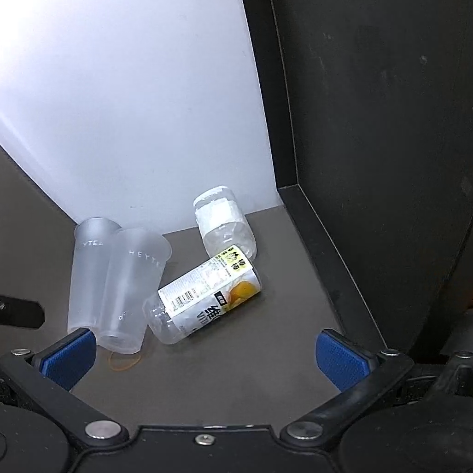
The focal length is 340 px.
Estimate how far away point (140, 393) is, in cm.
30.5
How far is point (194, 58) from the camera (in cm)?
34.6
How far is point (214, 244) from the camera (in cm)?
37.2
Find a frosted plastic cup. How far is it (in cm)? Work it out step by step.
Position in the image: (140, 253)
Endpoints: (108, 349), (147, 230)
Apparent size = √((147 − 108)² + (349 − 230)²) = 125 px
True size ≈ 14.1 cm
Distance from the camera = focal length × true size ÷ apparent size = 340 × 14.1 ÷ 125 = 38.4 cm
